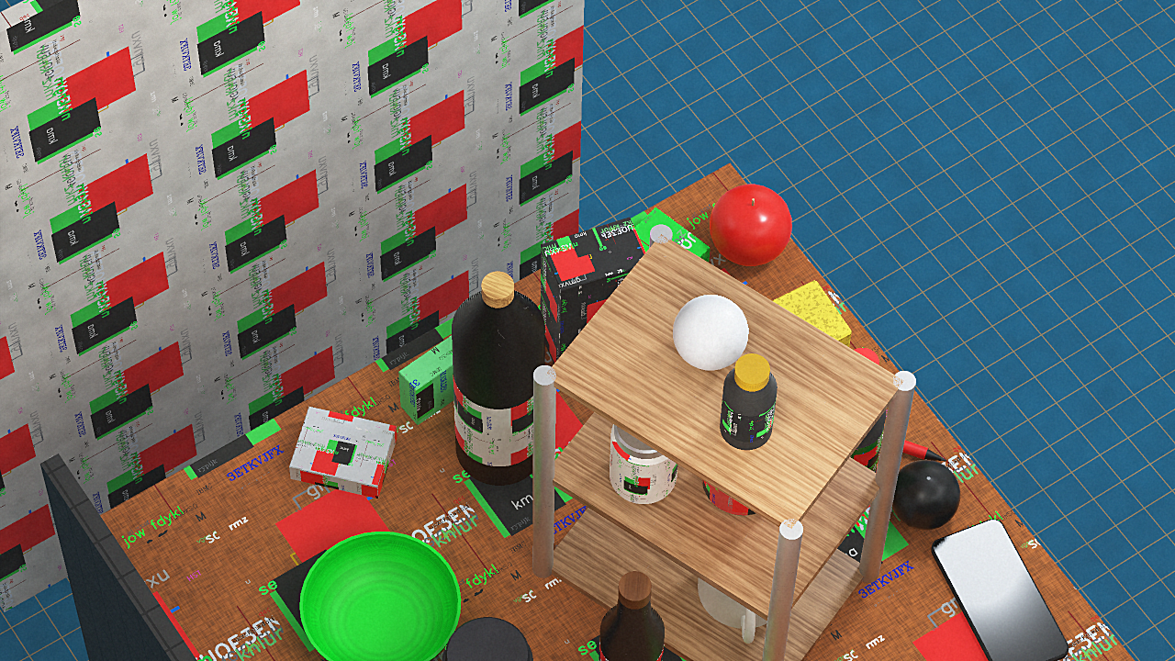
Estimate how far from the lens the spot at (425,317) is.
13.9 feet
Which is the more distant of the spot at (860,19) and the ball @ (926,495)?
the spot at (860,19)
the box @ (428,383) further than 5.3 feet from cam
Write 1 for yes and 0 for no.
1
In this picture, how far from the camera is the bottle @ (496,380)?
10.9 feet
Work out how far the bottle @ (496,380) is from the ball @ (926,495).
1.5 feet
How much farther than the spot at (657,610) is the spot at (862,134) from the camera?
3.6 feet
